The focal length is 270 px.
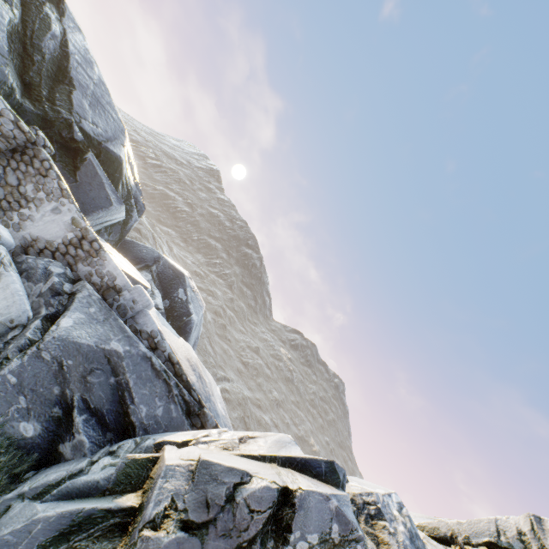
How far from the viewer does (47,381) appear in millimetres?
5441

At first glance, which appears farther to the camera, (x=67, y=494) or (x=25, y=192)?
(x=25, y=192)

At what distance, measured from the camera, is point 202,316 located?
20094mm

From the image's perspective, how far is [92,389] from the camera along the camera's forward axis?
5875 millimetres

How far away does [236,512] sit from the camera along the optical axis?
361cm

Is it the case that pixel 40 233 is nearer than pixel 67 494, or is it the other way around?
pixel 67 494

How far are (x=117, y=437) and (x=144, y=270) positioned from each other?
12.0 meters

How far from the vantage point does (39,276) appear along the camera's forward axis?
7039mm

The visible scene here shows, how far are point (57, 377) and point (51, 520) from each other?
2.74m

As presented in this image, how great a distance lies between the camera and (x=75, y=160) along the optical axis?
11.3m

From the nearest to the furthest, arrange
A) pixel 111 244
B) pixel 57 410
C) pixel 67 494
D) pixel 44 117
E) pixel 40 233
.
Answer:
pixel 67 494 < pixel 57 410 < pixel 40 233 < pixel 44 117 < pixel 111 244

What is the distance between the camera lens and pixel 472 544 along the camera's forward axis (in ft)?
17.5

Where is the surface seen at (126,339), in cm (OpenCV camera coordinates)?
(-357, 156, 662)

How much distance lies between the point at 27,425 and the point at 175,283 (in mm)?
12960

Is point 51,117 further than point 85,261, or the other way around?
point 51,117

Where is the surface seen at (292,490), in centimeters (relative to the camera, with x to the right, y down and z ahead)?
(26, 324, 412)

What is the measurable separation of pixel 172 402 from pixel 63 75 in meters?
14.4

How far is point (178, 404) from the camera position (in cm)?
695

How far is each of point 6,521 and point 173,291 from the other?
1433cm

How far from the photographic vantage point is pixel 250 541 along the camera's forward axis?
11.7ft

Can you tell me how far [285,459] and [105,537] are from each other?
282 cm

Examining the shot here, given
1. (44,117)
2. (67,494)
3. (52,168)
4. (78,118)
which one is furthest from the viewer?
(78,118)

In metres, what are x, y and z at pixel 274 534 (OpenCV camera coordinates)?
(-0.01, 3.52, 3.71)
